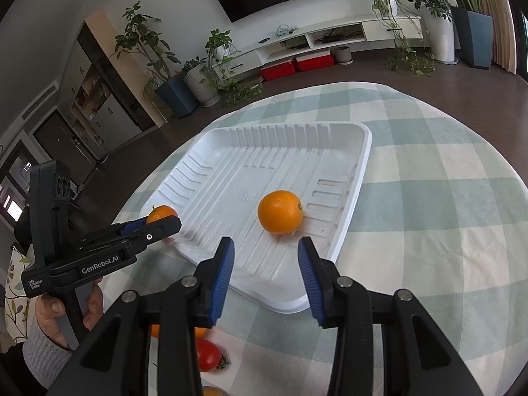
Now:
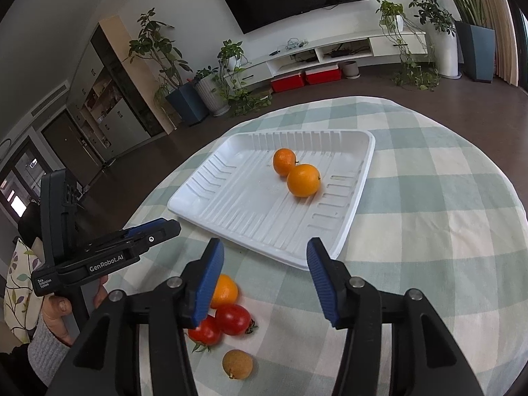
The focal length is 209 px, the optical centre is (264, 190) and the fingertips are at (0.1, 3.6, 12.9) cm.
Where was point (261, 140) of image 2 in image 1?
[239, 136]
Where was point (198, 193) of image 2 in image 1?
[171, 199]
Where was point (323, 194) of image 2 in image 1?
[307, 205]
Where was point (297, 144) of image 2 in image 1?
[279, 140]
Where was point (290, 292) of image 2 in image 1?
[263, 328]
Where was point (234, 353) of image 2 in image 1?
[205, 389]
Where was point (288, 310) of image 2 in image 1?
[262, 350]
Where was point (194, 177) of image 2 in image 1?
[166, 182]
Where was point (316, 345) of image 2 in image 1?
[293, 389]
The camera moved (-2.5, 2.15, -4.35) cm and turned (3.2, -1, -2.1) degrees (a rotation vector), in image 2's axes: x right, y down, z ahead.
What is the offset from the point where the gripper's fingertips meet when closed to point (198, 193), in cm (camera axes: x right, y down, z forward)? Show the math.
In image 1: (171, 199)
Lens distortion: too large to triangulate
Estimated depth ≈ 35.0 cm
Right of the camera ≈ -11.4 cm
Down from the camera ≈ 0.5 cm
From the fingertips = (right, down, depth) - fingertips = (-11.4, 0.5, 35.0) - (0.1, 3.6, 12.9) = (-11.5, -3.1, 22.1) cm
Between the fingers? no
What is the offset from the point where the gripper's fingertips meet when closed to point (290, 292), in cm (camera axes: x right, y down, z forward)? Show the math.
In image 1: (263, 328)
Lens distortion: too large to triangulate
Estimated depth ≈ 17.3 cm
Right of the camera ≈ 2.3 cm
Down from the camera ≈ 9.3 cm
From the fingertips = (right, down, depth) - fingertips = (2.3, 9.3, 17.3) - (0.1, 3.6, 12.9) = (2.2, 5.7, 4.4) cm
Between the fingers? no
